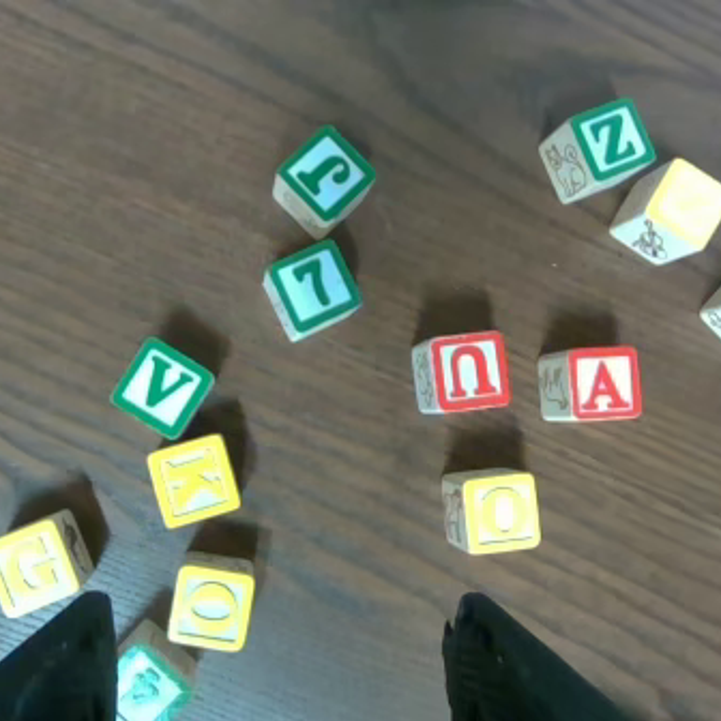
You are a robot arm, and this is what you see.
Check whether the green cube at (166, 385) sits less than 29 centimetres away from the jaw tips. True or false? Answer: true
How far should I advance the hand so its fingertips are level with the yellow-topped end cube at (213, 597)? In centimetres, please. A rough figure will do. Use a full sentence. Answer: Ignoring sideways offset, the yellow-topped end cube at (213, 597) is ahead of the fingertips along the tool axis by 13 centimetres.
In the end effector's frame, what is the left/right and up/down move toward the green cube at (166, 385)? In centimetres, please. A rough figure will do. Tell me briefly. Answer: The gripper should go 4 centimetres left and 5 centimetres down.
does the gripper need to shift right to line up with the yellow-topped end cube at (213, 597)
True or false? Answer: false
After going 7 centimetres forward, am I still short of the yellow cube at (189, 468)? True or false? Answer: true
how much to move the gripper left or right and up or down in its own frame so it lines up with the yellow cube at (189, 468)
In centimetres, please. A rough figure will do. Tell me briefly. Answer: Move the gripper 3 centimetres left and 7 centimetres down.
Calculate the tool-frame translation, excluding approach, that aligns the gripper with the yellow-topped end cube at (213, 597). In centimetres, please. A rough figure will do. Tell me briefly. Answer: The gripper should go 2 centimetres left and 12 centimetres down.
